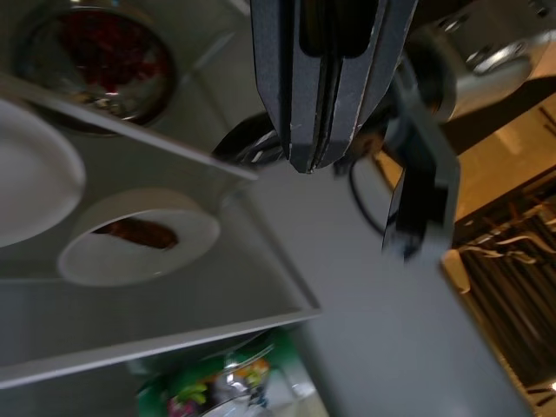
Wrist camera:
Input: is pixel [207, 235] nearer to camera compared to pixel [486, 353]
Output: No
Input: Give an estimate of the distance between pixel [212, 31] and pixel [114, 59].
Output: 13.6 cm
Input: At what distance from the camera does pixel [466, 54] appear?
Output: 20.3 cm
Input: Where along the depth axis is pixel [162, 237], counting from the camera?
Output: 37.8 cm
Input: Tell me whether pixel [114, 59] is closer to the camera than pixel [212, 31].
Output: Yes
Input: Under 4 cm from the camera, pixel [290, 62]?
Output: No
